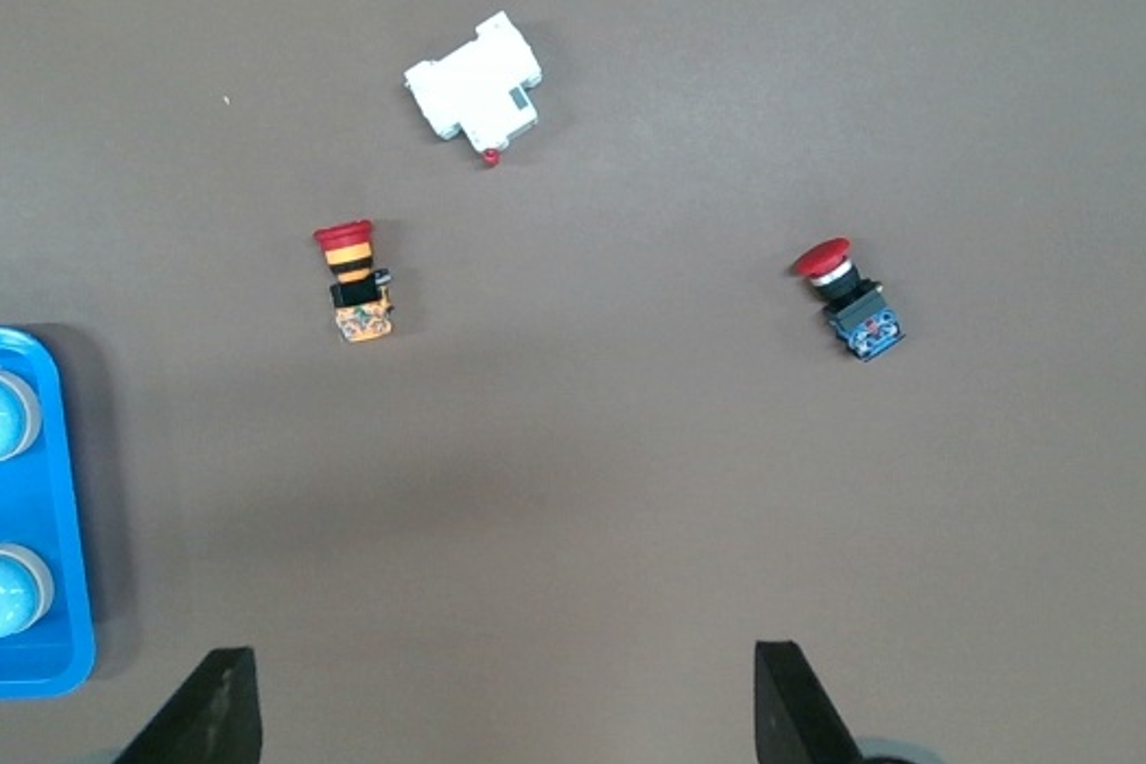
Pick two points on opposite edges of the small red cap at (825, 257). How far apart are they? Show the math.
Actual size ≈ 3.6 cm
Edge pixels: (800, 274), (847, 243)
Apparent size = sqrt((847 - 800)^2 + (274 - 243)^2) = 56 px
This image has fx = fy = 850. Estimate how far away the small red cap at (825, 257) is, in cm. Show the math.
Distance from the camera = focal length * actual size / apparent size = 850 * 3.6 / 56 = 54.6 cm
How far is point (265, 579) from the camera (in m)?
0.608
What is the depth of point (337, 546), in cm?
60.4
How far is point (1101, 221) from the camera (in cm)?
56.7
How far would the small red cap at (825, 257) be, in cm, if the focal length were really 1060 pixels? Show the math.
Distance from the camera = focal length * actual size / apparent size = 1060 * 3.6 / 56 = 68.1 cm
